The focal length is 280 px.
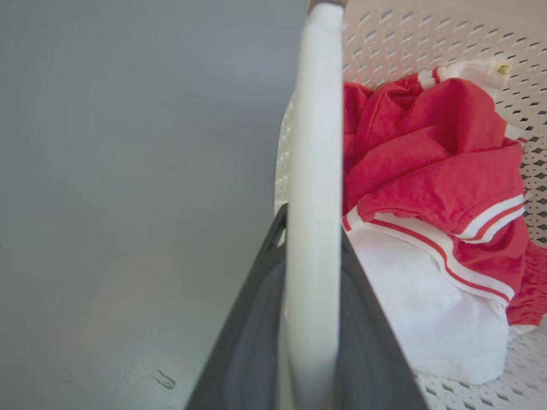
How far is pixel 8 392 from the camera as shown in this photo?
166 mm

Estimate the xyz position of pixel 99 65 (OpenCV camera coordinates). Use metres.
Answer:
(-0.109, -0.088, 0.177)

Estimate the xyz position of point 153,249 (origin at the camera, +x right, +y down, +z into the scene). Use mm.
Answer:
(-78, 29, 188)

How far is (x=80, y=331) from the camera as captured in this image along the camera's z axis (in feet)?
0.581

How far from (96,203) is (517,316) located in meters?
0.276

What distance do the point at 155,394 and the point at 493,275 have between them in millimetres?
231

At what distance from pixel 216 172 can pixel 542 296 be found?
24.1cm

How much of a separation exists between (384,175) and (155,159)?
0.479ft

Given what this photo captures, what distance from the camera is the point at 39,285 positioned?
6.72 inches

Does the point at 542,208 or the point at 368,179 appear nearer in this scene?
the point at 368,179

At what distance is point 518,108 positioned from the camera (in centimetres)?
19.5

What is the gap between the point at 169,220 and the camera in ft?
0.624

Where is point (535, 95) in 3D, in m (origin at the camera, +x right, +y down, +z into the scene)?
(0.196, -0.082, 0.184)

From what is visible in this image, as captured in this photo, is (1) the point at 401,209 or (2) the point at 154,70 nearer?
(1) the point at 401,209

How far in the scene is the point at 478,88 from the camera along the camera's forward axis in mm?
155

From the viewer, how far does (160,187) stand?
188 mm

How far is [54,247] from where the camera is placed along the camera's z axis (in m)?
0.173

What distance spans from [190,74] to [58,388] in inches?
8.46

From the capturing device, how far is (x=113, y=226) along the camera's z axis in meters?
0.181

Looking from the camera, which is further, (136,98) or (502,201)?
(136,98)

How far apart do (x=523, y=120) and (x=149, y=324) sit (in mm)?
316
